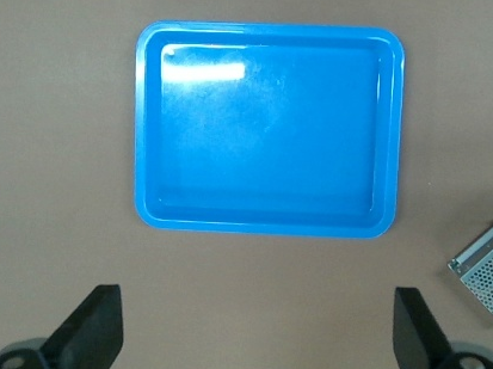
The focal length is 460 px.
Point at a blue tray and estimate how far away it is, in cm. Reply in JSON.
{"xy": [267, 123], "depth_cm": 61.1}
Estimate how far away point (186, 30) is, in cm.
57.5
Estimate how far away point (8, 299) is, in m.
0.640
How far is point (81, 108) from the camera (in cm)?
61.4
